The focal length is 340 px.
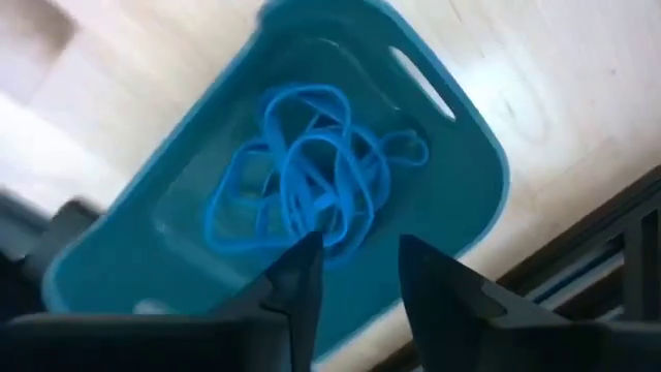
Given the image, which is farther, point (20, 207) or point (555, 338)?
point (20, 207)

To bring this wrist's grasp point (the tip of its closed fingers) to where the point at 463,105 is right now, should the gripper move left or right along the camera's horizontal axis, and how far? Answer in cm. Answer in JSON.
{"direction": "right", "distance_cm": 2.9}

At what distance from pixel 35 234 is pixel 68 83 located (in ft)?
0.274

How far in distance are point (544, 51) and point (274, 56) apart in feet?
0.399

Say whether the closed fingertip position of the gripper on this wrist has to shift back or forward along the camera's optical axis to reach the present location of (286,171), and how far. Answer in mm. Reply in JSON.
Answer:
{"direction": "forward", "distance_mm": 35}

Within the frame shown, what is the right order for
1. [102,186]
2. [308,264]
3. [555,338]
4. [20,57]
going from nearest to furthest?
[555,338]
[308,264]
[20,57]
[102,186]

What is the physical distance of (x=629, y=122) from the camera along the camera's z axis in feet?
0.556

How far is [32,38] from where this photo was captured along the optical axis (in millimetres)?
135

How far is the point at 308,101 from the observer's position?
0.458 feet

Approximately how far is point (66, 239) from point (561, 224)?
0.267 meters

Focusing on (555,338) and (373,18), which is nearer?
(555,338)

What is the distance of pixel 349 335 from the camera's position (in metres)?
0.138

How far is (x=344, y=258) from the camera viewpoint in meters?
0.163

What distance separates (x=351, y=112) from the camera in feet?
0.500

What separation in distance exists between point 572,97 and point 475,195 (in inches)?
3.46

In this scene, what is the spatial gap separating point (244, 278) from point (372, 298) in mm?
78

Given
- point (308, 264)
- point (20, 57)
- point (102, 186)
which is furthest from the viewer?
point (102, 186)

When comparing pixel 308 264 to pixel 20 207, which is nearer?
pixel 308 264

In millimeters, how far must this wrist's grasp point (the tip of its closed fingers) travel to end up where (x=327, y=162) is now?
53

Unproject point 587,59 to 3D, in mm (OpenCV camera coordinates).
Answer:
(118, -60, 155)

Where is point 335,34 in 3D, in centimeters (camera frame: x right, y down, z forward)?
(0.1, -6.2, 13.6)

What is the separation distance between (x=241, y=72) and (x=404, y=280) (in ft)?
0.309

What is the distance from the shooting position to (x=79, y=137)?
153mm

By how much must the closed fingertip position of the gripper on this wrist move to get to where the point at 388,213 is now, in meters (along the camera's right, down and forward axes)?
(0.017, -0.006, 0.053)

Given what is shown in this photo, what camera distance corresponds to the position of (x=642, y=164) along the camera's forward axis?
18.1 cm

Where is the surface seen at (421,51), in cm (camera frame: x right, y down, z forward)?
(2.4, -3.7, 9.0)

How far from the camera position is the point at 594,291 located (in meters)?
0.195
